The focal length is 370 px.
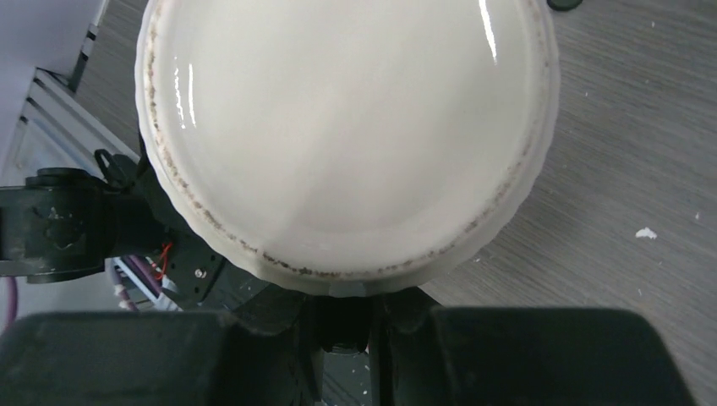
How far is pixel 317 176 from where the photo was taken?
0.075 metres

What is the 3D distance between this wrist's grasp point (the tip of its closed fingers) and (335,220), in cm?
7.5

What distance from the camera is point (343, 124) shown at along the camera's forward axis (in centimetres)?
7.3

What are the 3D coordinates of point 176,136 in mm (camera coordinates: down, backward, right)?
(-14, -73, -36)

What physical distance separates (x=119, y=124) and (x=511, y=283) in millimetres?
461

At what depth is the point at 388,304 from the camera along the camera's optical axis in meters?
0.087

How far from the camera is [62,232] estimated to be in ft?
0.903

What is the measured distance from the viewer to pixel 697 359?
0.032 m

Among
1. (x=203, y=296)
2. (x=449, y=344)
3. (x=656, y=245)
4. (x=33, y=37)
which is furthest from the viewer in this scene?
(x=33, y=37)

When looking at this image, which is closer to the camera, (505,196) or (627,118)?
(505,196)

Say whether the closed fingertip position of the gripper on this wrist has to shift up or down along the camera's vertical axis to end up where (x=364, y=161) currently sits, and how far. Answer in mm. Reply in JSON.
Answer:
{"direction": "up", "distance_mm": 27}

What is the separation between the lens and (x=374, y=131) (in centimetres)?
7.2

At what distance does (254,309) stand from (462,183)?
5.2 centimetres

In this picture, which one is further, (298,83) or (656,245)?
(656,245)

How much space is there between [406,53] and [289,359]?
2.55 inches

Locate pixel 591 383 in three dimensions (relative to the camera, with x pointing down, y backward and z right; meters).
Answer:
(0.015, -0.030, 0.020)

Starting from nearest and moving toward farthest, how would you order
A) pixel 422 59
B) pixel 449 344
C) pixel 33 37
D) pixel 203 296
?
pixel 449 344 < pixel 422 59 < pixel 203 296 < pixel 33 37

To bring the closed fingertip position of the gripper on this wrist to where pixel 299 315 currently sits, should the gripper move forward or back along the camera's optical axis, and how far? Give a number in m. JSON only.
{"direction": "back", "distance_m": 0.069}

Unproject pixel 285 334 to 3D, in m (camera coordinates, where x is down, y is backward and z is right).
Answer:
(0.024, -0.068, -0.013)

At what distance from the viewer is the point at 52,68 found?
0.498m

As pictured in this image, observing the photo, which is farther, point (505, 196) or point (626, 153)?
point (626, 153)

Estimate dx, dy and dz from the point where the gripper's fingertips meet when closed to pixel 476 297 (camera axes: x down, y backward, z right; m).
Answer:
(0.048, -0.121, 0.093)

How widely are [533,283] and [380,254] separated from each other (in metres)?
0.220

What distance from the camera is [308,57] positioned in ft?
0.239

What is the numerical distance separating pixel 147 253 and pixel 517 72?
0.395m

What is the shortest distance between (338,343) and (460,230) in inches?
1.96

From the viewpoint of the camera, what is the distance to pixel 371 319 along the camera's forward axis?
10.0 cm
